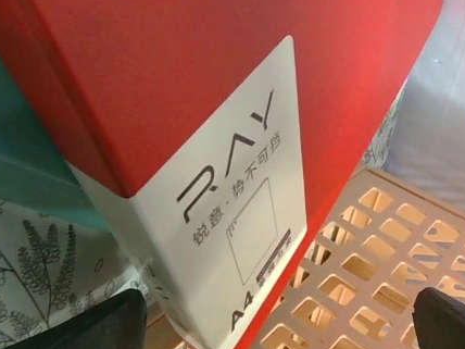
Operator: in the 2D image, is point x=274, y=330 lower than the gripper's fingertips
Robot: yes
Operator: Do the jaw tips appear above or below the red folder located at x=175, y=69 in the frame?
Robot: below
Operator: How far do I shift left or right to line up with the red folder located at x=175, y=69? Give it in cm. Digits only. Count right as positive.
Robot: -1.7
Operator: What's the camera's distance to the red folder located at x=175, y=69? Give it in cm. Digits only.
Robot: 8.0
